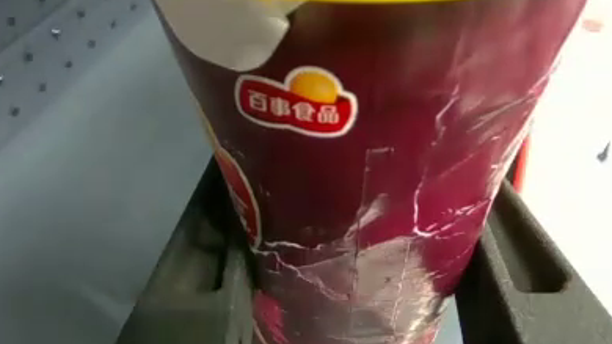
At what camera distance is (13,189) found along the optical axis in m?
0.30

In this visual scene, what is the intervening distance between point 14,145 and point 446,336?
27.8cm

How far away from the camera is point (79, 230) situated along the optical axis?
0.930 feet

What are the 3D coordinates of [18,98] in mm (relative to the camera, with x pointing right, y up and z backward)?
(-181, 46, -323)

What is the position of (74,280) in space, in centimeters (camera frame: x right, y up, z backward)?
(-11.8, -5.5, -26.4)

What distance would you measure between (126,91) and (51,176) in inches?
3.19

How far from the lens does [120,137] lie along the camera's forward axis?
32.8cm

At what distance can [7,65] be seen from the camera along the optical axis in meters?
0.31

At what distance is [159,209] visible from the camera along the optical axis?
0.29 meters

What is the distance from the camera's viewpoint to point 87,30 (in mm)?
362

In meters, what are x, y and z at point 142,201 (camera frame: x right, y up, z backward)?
(-0.093, -0.018, -0.296)

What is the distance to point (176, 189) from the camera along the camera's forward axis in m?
0.30

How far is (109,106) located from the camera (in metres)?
0.35

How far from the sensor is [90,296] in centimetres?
25.9
